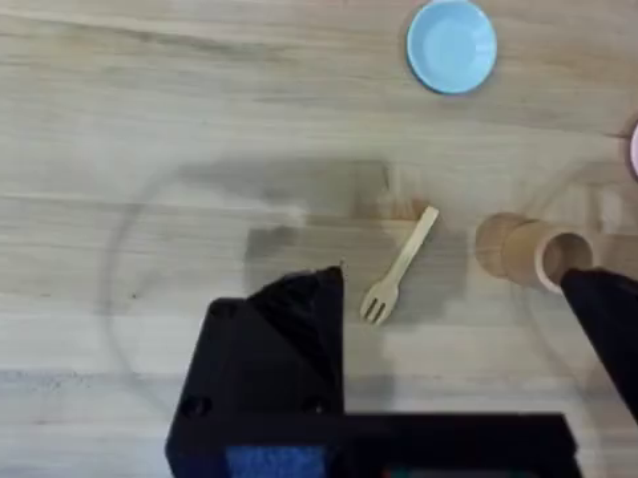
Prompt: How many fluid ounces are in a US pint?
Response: There are 16 US fluid ounces in a US pint.

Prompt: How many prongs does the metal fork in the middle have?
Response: The fork looks wooden rather than metal, and it has three prongs.

Prompt: How far from the camera would you say the light blue plate near [453, 47] is?
Response: 416mm

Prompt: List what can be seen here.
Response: Wooden fork, light blue plate, brown cup, edge of a pink item, black gripper, wooden surface

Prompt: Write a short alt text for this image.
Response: A robot gripper hovers over a wooden surface with a small fork, a brown cup and a blue plate.

Prompt: How far is the wooden container near [533, 250] away from the light blue plate near [453, 47]?
Response: 188mm

